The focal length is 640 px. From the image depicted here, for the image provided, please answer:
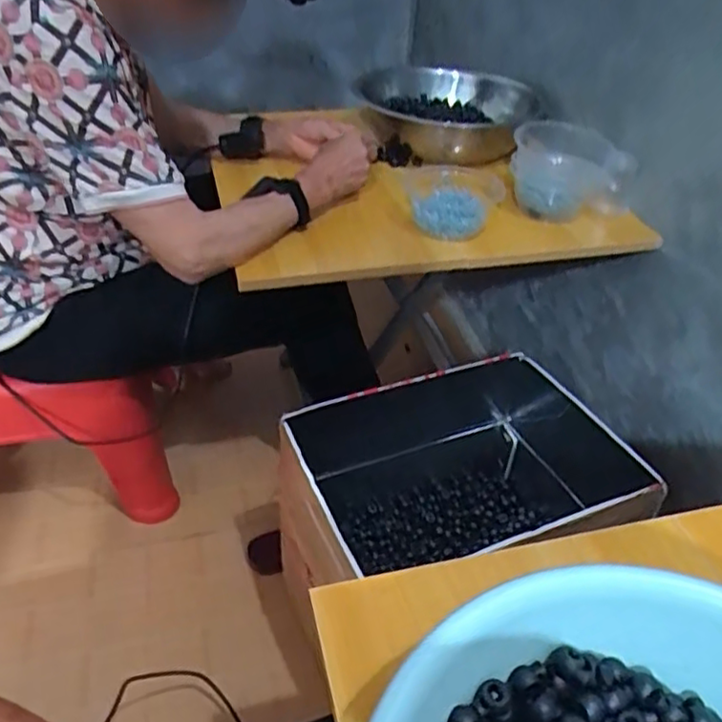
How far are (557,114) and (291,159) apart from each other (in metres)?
0.441

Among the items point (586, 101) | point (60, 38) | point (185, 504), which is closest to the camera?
point (60, 38)

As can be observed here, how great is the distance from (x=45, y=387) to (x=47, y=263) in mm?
192

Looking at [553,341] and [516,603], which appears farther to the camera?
[553,341]

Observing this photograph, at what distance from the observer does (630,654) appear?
0.377 metres

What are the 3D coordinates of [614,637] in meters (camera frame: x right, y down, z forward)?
(0.148, 0.161, 0.372)

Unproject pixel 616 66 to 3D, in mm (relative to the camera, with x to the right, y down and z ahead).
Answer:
(373, -430, 932)

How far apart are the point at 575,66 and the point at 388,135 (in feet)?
1.029

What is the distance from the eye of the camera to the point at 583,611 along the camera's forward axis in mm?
359

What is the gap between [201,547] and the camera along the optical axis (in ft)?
3.472

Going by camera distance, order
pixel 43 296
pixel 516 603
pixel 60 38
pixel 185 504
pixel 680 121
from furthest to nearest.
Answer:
pixel 185 504 → pixel 680 121 → pixel 43 296 → pixel 60 38 → pixel 516 603

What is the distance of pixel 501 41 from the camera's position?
1.264m

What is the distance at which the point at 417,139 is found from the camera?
106.5 centimetres

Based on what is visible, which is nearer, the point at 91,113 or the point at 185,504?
the point at 91,113

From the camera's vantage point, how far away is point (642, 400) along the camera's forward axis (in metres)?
0.979

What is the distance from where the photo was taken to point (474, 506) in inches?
40.03

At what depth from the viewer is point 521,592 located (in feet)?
1.155

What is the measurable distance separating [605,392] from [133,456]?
0.787 m

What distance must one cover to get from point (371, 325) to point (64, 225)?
48.6cm

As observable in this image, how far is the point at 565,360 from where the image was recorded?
115.4 cm

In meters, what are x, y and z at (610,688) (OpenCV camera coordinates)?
(0.140, 0.183, 0.358)

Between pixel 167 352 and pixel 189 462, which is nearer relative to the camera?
pixel 167 352

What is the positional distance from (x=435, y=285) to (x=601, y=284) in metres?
0.286
